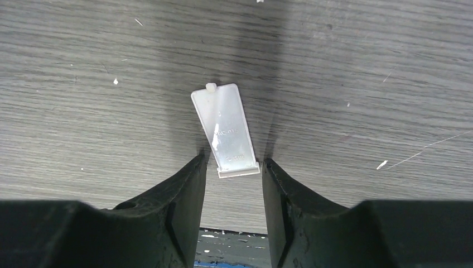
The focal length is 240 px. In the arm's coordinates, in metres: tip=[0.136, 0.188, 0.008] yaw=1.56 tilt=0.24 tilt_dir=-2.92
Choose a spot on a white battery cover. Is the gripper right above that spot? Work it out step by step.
White battery cover: at (226, 130)
Going straight down, the gripper lands at: (232, 162)
Gap right in the picture ≈ -0.003 m
Gap up in the picture ≈ 0.024 m
Picture right, in the arm's axes = (cos(yaw), sin(yaw)) = (cos(1.56), sin(1.56)) = (0.011, 1.000)
Picture up, in the arm's axes = (-sin(yaw), cos(yaw)) = (-1.000, 0.011)
Move = gap right × picture right + gap up × picture up = -0.003 × (0.011, 1.000) + 0.024 × (-1.000, 0.011) = (-0.024, -0.003) m
Target = tip + move = (0.136, 0.188) + (-0.024, -0.003) = (0.112, 0.185) m
Distance to move = √((-0.024)² + (-0.003)²) = 0.024 m
Lined up (within 0.02 m)? 0.024 ≥ 0.02, so no
